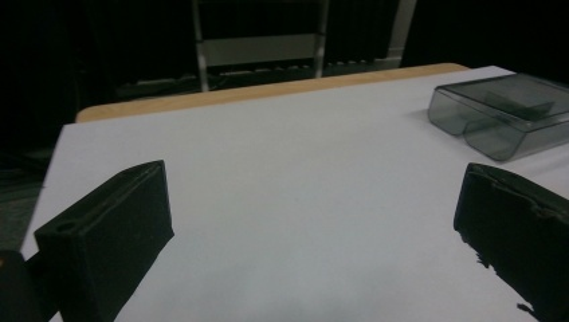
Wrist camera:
how far away is the box at 499,114 from the camera in this shot
1: 323 millimetres
2: 591 millimetres
3: 1976 millimetres
4: 1081 millimetres
1
how far away is the point at 533,144 from the camera in this shot
1: 186 millimetres
2: 330 millimetres
2
how far away is the point at 128,140 from the camera in this shot
1: 340 millimetres
2: 572 millimetres
1
